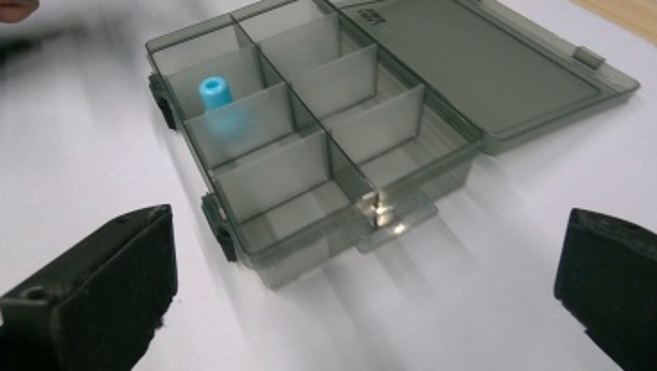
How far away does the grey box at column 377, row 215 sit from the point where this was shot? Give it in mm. Approximately 174 millimetres.
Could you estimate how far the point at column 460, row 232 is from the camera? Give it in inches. It's roughly 8.2 inches from the lens.
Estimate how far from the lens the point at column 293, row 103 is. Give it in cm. 23.5 centimetres from the camera.
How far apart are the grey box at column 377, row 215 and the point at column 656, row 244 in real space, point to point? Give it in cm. That's roughly 11.1 centimetres.
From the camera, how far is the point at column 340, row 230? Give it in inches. 6.9 inches or so.
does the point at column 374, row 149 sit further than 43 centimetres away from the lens no
